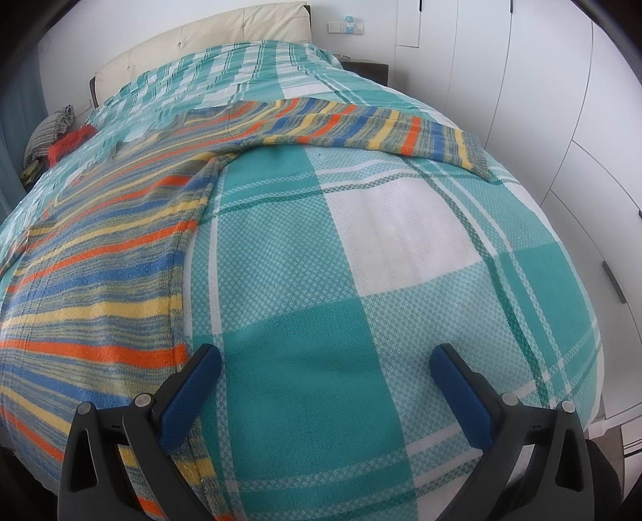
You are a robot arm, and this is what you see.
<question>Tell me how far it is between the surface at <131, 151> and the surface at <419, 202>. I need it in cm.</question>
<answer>My estimate is 41.6 cm.</answer>
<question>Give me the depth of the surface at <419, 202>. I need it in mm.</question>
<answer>Roughly 149 mm.</answer>
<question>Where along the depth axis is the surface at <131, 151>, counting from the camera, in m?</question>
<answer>Roughly 0.267 m from the viewpoint.</answer>
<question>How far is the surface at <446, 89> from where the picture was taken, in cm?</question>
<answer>The camera is 90.7 cm from the surface at <446, 89>.</answer>
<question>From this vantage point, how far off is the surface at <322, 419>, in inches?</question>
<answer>The surface at <322, 419> sits about 3.3 in away.</answer>
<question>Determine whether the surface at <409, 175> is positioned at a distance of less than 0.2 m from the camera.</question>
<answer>Yes</answer>
